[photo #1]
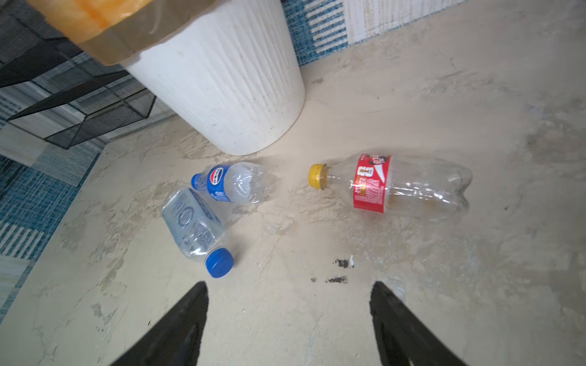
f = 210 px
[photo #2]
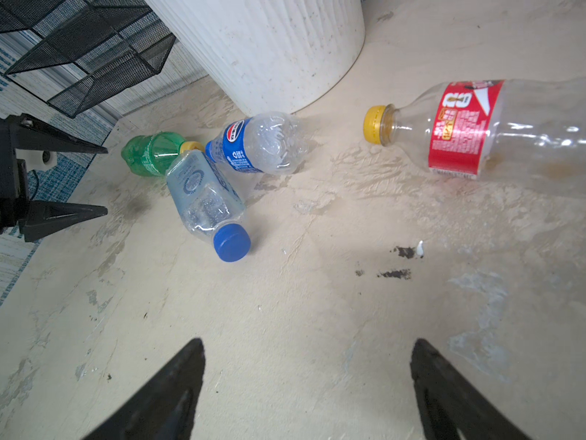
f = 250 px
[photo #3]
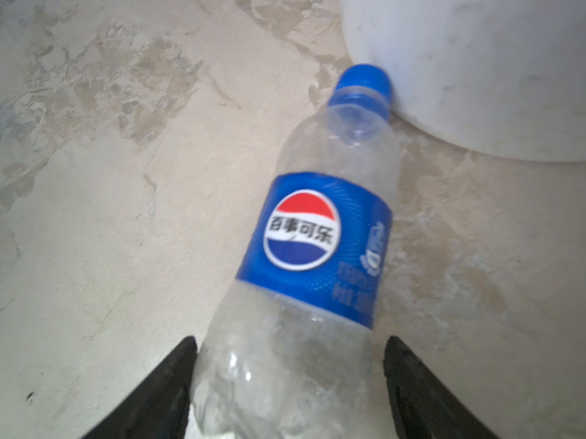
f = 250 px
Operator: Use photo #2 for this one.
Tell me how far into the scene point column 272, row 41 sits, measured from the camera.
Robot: Point column 272, row 41 sits about 26.0 centimeters away.
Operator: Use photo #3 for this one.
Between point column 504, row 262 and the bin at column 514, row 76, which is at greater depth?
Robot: Point column 504, row 262 is deeper.
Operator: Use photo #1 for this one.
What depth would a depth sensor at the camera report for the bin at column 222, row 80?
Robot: Around 26.3 centimeters.
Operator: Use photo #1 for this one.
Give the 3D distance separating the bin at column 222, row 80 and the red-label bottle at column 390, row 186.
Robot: Straight line: 23.1 centimeters.
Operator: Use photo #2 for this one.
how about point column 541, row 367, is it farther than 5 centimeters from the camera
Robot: Yes
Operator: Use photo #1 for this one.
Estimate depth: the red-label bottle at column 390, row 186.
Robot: Depth: 20.4 centimeters.
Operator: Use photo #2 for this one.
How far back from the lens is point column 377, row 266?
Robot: Around 19.2 centimeters.
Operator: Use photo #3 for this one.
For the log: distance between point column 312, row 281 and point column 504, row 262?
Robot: Just about 10.3 centimeters.
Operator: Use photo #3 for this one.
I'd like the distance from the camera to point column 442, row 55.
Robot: Depth: 9.5 centimeters.
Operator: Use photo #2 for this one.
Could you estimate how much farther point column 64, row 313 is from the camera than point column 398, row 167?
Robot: Point column 64, row 313 is farther by 16.9 centimeters.
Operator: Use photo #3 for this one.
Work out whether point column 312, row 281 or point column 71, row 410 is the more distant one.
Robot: Point column 71, row 410 is farther.
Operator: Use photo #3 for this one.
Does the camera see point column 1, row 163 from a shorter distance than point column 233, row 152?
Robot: No
